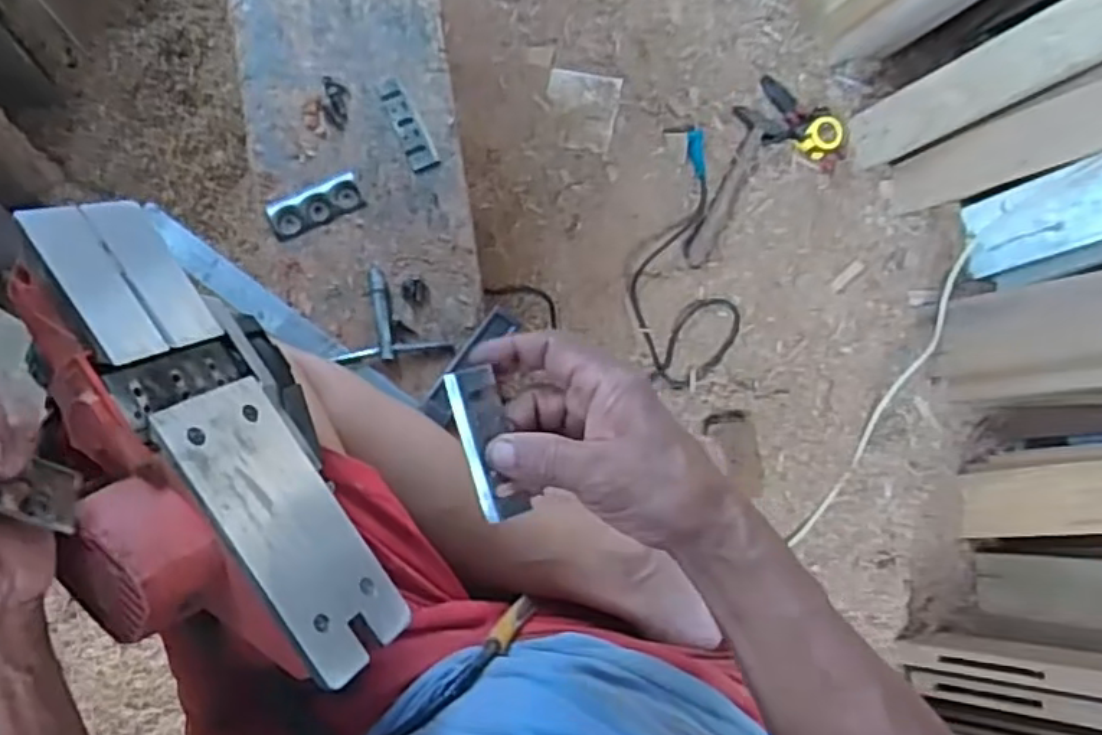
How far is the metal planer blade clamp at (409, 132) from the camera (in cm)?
70.1
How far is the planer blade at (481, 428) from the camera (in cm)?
43.6
